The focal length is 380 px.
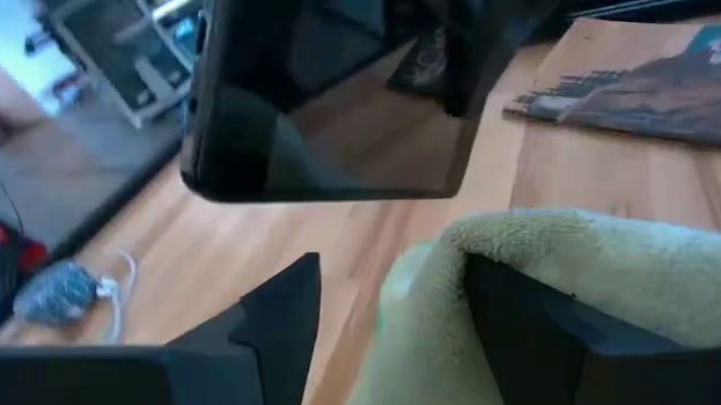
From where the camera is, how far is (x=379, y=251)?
0.294 m

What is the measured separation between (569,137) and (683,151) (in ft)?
0.245

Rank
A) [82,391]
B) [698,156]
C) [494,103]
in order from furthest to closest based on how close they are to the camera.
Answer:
[494,103]
[698,156]
[82,391]

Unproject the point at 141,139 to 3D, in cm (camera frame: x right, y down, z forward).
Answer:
(-203.8, -58.7, 349.0)

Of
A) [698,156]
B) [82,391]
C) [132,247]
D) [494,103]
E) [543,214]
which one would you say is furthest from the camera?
[132,247]

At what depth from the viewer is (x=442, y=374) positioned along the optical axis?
0.106 m

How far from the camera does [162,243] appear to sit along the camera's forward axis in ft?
1.369

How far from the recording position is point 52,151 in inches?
162.15

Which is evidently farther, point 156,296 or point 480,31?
point 156,296

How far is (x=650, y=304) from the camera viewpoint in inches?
3.02

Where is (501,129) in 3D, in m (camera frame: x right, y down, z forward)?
(0.132, -0.069, 0.350)

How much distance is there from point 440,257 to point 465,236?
1.0 centimetres

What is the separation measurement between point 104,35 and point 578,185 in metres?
2.833

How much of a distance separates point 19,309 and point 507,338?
44.7 centimetres

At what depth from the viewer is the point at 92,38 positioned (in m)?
2.249

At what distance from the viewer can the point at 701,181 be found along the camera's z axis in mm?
237

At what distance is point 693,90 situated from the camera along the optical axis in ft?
0.932

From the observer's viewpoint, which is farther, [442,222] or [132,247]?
[132,247]

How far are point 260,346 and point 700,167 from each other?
1.005 feet

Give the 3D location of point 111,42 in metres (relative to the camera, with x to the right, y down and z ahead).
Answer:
(-1.533, -0.987, 2.310)

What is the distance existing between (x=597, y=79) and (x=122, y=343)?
48.3 centimetres

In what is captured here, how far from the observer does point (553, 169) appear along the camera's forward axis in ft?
0.954

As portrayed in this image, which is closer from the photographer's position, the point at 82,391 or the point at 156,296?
the point at 82,391
